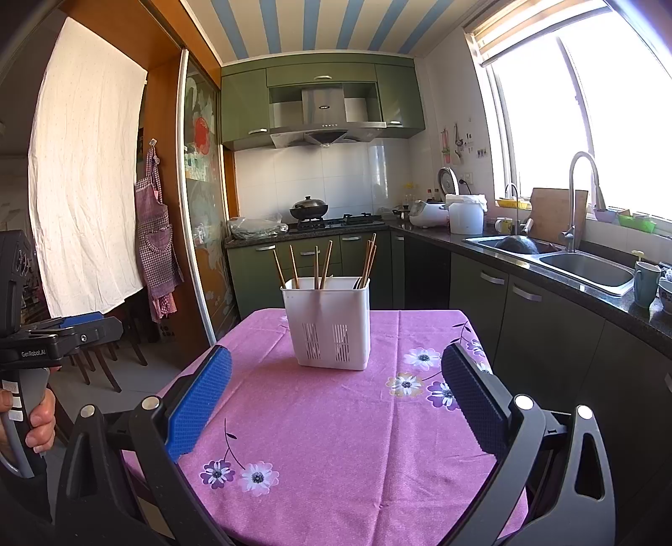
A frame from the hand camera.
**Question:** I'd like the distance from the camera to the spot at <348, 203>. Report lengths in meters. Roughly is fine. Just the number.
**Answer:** 2.39

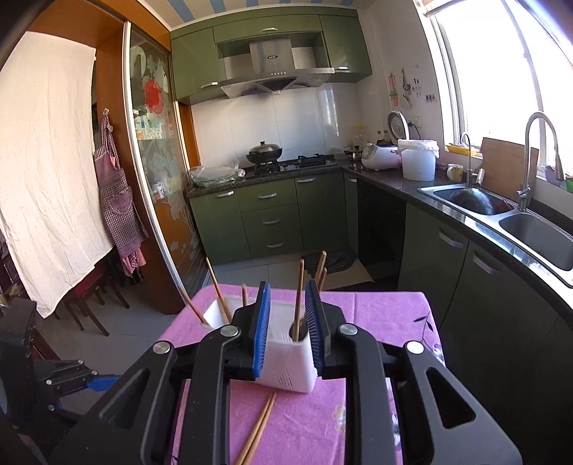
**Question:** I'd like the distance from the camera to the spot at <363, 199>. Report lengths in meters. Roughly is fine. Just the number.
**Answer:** 1.38

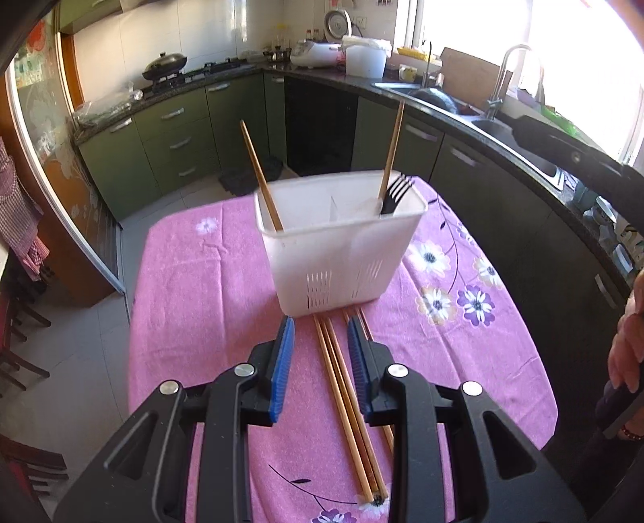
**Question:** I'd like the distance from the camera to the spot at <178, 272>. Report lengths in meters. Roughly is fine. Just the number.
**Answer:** 0.33

